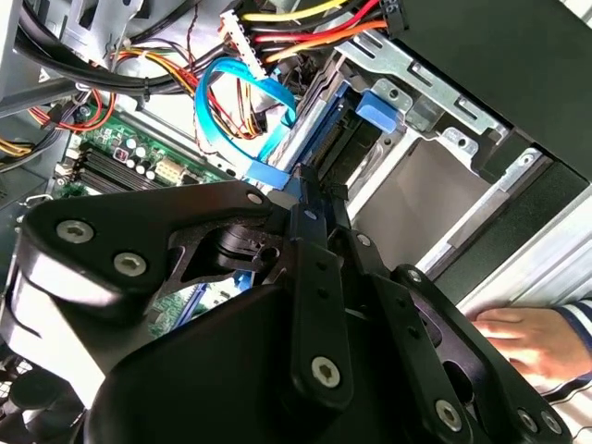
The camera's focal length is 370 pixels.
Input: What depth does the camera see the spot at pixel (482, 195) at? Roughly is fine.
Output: That's 15 centimetres.
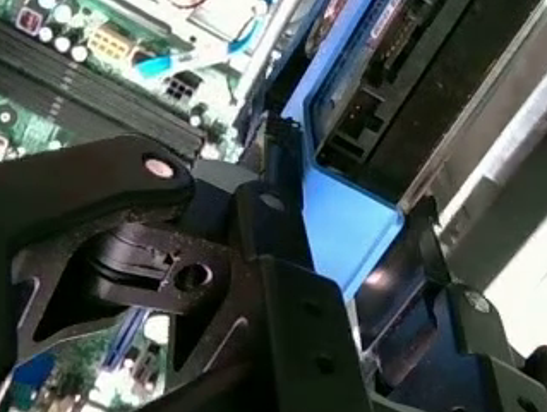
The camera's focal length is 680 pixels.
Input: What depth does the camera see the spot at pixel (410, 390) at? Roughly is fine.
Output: That's 12 centimetres.
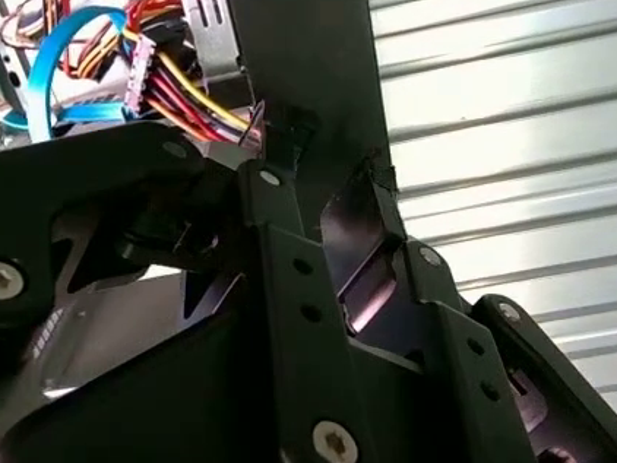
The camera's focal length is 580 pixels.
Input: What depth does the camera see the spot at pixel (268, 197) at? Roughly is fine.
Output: That's 12 centimetres.
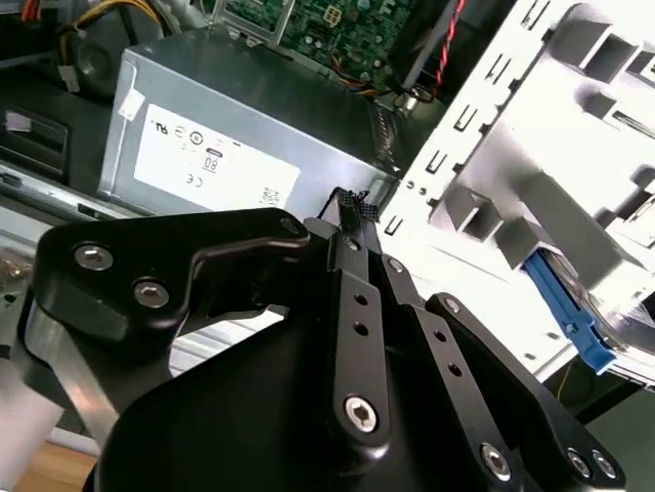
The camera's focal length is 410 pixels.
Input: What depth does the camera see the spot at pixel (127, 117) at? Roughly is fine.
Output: That's 19 centimetres.
